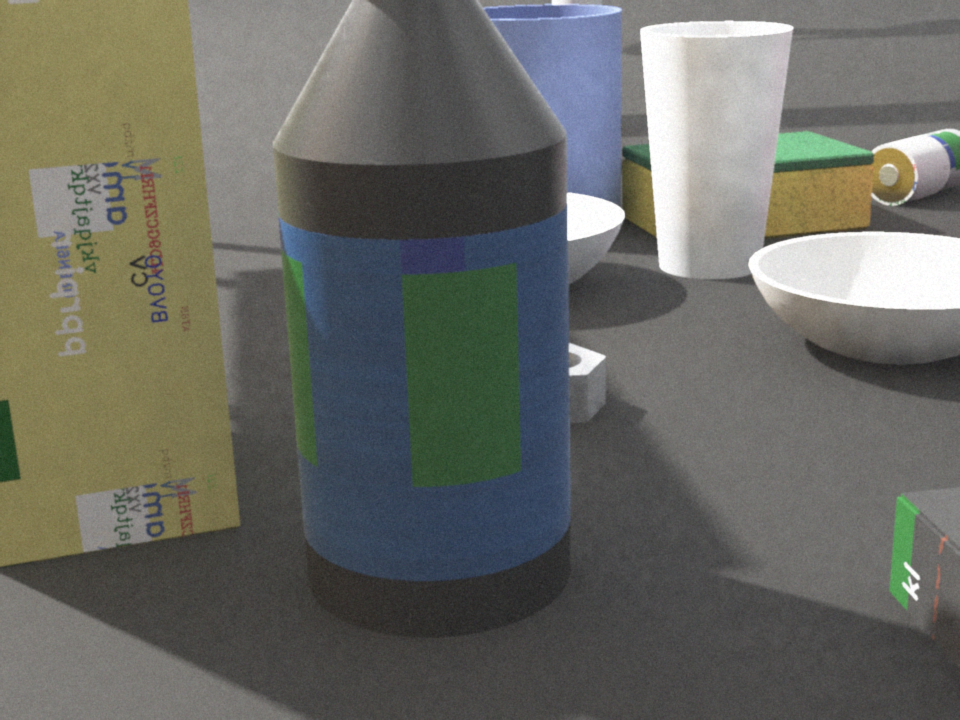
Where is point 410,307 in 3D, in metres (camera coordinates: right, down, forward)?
(-0.015, -0.011, 0.286)

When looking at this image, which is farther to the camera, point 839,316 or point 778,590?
point 839,316

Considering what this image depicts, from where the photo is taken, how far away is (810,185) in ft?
2.141

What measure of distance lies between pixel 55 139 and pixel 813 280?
0.316m

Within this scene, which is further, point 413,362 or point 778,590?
point 778,590

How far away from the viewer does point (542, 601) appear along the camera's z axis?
32.3 centimetres

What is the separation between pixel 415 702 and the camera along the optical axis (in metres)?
0.288

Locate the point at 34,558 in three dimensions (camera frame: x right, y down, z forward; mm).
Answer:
(-118, 53, 354)

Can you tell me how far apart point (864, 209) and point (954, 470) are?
0.973 feet

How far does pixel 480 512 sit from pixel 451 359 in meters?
0.038

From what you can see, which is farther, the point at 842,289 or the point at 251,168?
the point at 251,168

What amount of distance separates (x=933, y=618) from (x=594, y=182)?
0.386 m

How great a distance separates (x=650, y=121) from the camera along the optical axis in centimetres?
58.8

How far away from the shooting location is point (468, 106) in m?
0.282

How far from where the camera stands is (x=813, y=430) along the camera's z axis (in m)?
0.425

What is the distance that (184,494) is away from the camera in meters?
0.363

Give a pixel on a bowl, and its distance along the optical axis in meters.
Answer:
(872, 281), 0.536 meters

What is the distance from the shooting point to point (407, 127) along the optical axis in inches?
10.96

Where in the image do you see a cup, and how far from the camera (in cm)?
(713, 139), 56.7 cm
